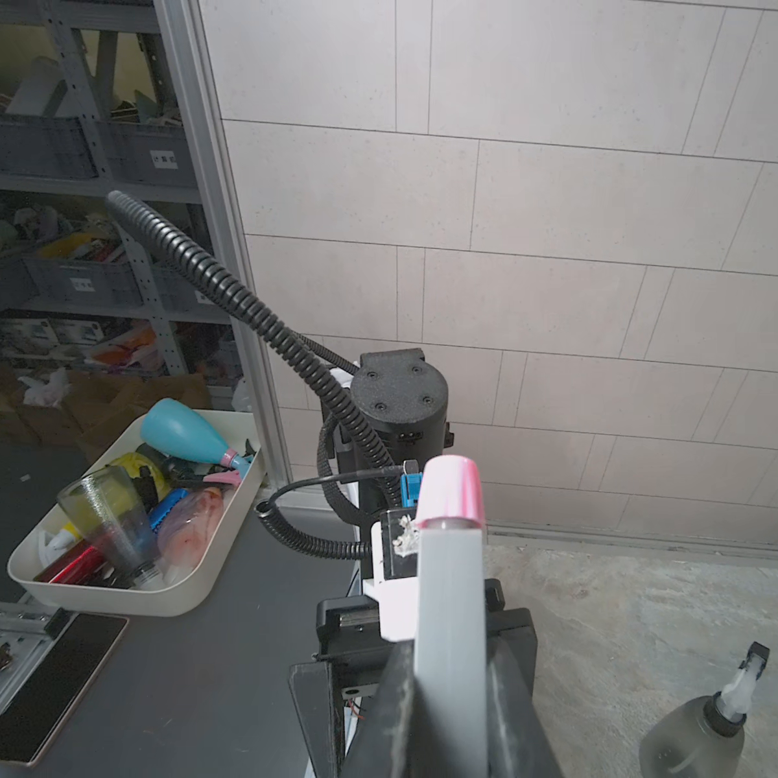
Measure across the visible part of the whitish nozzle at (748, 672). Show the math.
Physical size ≈ 7.5 cm
Edges: (726, 718), (762, 645)
Size in the image = √((762 − 726)² + (718 − 645)²) = 81 px
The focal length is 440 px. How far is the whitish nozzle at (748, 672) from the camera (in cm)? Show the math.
Depth = focal length × physical size / size in the image = 440 × 7.5 / 81 = 40.7 cm
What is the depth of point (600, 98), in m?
0.478
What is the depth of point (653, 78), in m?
0.465
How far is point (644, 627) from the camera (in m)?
0.656
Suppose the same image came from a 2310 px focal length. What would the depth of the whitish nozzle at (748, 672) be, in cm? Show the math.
Depth = focal length × physical size / size in the image = 2310 × 7.5 / 81 = 213.9 cm
